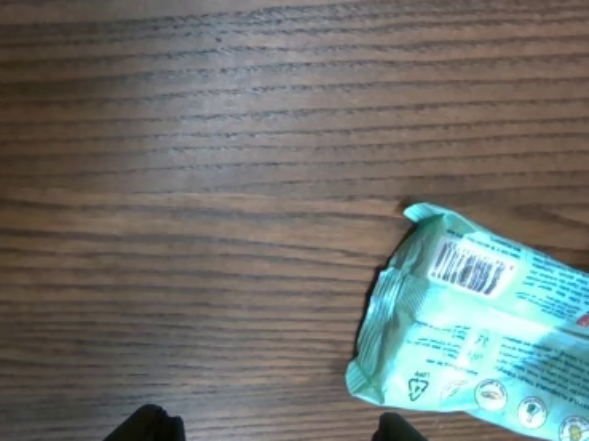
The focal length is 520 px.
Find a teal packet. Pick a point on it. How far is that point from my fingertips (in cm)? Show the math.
Where the fingertips would meet: at (267, 435), depth ≈ 9.5 cm
Teal packet: at (502, 336), depth ≈ 19.5 cm
Forward = object depth - fingertip depth = 19.5 - 9.5 = 10.0 cm
Right of the fingertips ≈ 8.8 cm
Down from the fingertips ≈ -0.2 cm
Total distance = √(forward² + right² + down²) = √(10.0² + 8.8² + (-0.2)²) = 13.3 cm
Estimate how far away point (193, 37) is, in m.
0.164
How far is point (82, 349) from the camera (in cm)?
17.9
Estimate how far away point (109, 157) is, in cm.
16.6
